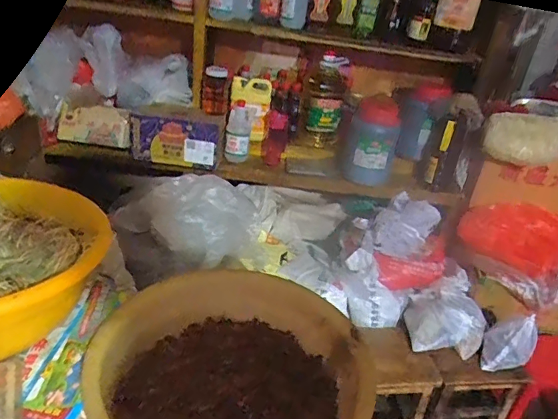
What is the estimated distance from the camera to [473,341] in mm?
1345

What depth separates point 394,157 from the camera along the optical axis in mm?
1695

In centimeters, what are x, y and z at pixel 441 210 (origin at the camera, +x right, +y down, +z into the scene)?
(55.5, 0.2, 160.6)

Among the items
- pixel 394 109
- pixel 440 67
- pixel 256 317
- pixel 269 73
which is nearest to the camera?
pixel 256 317

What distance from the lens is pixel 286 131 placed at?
5.698ft

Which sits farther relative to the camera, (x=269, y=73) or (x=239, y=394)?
(x=269, y=73)

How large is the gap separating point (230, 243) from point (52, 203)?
2.320 ft

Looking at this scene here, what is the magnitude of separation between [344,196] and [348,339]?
0.996m

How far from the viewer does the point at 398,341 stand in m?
1.402

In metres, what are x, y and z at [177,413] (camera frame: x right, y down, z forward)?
(-0.155, 0.312, 0.719)

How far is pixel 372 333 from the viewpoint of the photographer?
4.661ft

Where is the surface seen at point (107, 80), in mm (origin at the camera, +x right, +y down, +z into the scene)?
(-606, -456, 1663)

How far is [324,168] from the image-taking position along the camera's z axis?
5.545ft

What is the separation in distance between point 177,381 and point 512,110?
1.157 metres

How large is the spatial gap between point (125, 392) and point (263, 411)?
214 millimetres

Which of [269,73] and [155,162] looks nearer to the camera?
[155,162]

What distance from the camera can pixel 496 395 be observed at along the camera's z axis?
1326 millimetres

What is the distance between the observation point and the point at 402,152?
66.90 inches

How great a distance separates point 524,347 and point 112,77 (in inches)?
61.17

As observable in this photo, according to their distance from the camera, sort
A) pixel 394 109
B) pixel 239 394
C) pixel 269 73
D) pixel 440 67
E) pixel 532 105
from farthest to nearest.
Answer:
pixel 269 73 > pixel 394 109 > pixel 440 67 > pixel 532 105 > pixel 239 394

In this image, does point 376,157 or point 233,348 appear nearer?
point 233,348

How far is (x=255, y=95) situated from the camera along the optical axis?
5.536 ft

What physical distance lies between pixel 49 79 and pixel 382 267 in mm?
1238
